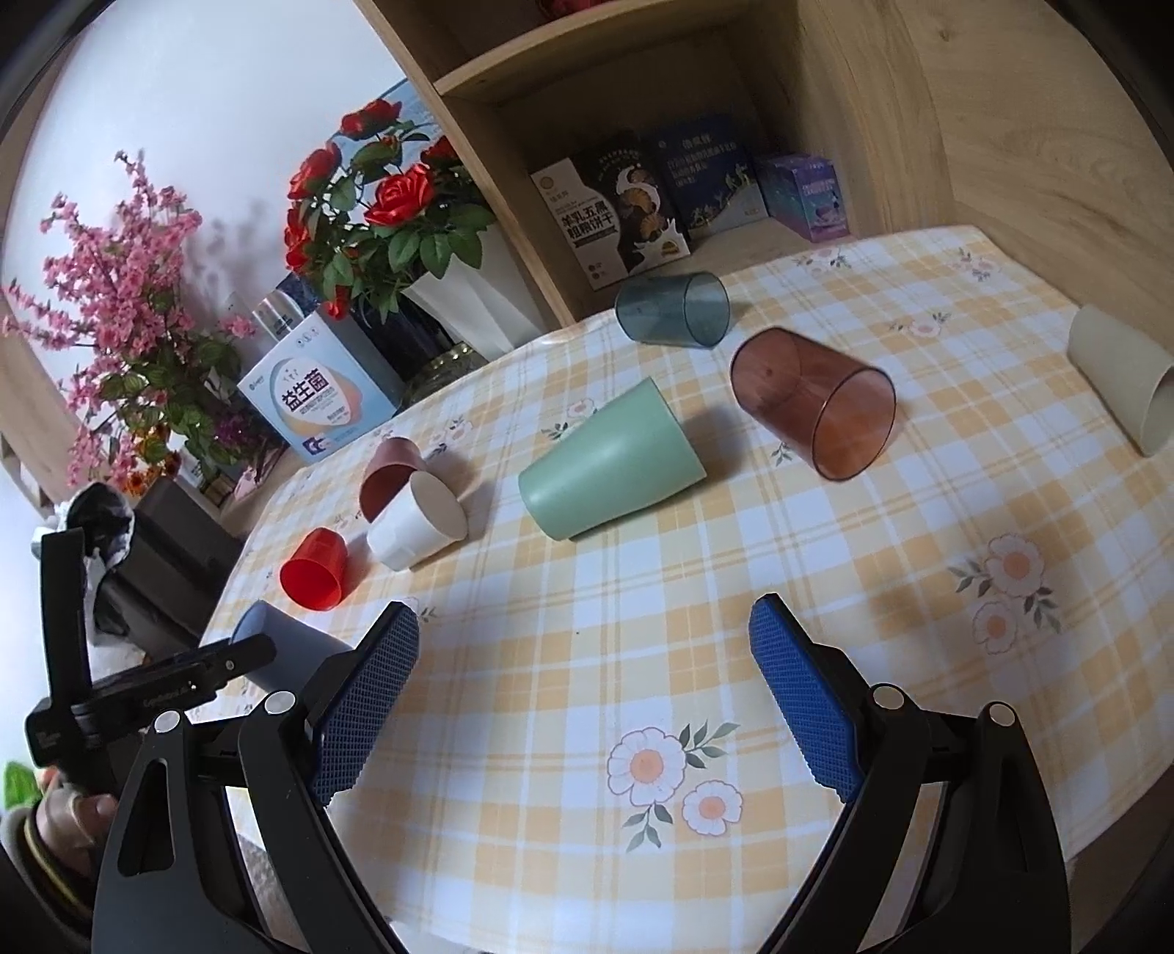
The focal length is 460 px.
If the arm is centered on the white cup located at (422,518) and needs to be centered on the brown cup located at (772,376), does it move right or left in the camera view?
right

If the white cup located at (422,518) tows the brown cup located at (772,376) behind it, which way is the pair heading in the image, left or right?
left

